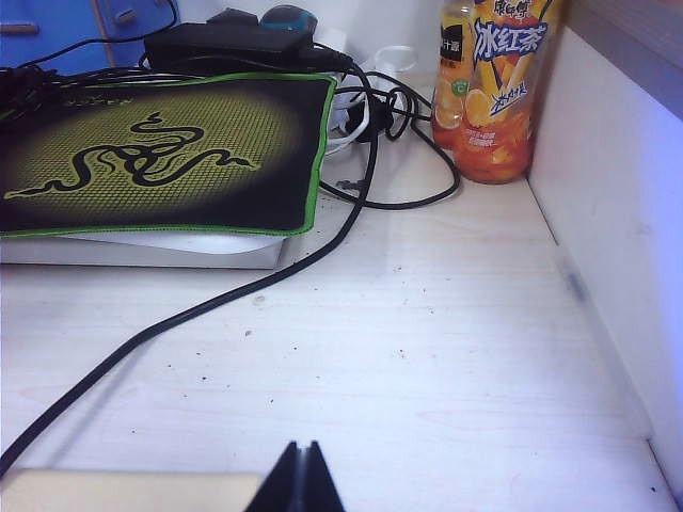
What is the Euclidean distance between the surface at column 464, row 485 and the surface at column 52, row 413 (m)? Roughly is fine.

Around 0.21 meters

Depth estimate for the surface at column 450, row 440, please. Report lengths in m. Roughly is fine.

Around 0.24 meters

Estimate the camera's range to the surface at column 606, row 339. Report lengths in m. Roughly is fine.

Around 0.29 meters

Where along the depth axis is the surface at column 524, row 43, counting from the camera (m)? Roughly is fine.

Around 0.36 meters

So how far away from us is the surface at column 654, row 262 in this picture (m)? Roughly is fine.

Around 0.24 meters

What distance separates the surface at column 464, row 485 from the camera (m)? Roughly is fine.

Around 0.22 meters

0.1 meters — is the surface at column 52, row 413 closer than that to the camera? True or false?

False

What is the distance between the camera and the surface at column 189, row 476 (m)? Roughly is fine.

Around 0.23 meters

